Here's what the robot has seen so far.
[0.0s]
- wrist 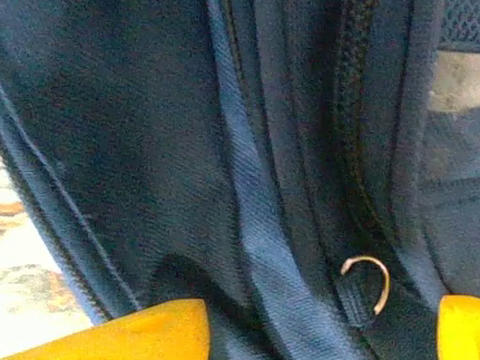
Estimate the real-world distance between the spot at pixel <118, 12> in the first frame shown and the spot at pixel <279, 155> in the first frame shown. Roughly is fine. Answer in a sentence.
distance from the spot at pixel <118, 12> in the first frame shown to the spot at pixel <279, 155> in the first frame shown is roughly 40 mm
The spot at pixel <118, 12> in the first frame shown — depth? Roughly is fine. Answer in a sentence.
The range from the camera to the spot at pixel <118, 12> in the first frame shown is 95 mm.
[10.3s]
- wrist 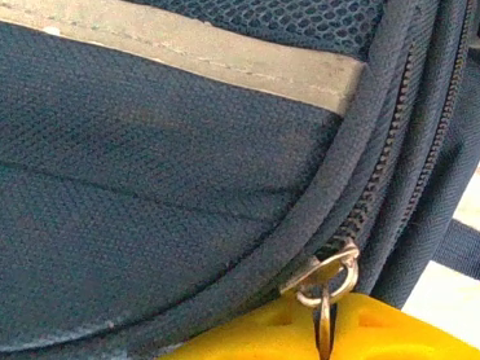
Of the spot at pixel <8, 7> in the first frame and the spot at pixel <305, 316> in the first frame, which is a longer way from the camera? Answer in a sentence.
Out of the spot at pixel <8, 7> in the first frame and the spot at pixel <305, 316> in the first frame, the one further from the camera is the spot at pixel <305, 316> in the first frame.
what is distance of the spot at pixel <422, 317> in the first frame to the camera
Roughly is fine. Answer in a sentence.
The camera sees the spot at pixel <422, 317> in the first frame at a depth of 108 mm.
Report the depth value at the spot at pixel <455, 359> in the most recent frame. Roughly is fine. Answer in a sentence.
The z-distance from the camera to the spot at pixel <455, 359> in the most recent frame is 66 mm.
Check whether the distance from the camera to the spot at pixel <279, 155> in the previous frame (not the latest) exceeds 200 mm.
no
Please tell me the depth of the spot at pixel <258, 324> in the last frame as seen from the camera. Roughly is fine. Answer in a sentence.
The distance between the lens and the spot at pixel <258, 324> in the last frame is 81 mm.
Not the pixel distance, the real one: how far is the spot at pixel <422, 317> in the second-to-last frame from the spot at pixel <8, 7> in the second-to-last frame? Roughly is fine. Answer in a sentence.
The spot at pixel <8, 7> in the second-to-last frame lies at a distance from the spot at pixel <422, 317> in the second-to-last frame of about 99 mm.
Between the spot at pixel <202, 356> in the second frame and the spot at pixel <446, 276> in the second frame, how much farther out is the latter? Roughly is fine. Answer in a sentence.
With the spot at pixel <202, 356> in the second frame set to zero depth, the spot at pixel <446, 276> in the second frame sits at 178 mm.
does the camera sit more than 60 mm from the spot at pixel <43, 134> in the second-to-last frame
yes
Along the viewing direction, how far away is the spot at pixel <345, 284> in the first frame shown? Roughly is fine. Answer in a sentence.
Relative to the camera, the spot at pixel <345, 284> in the first frame shown sits at a depth of 101 mm.
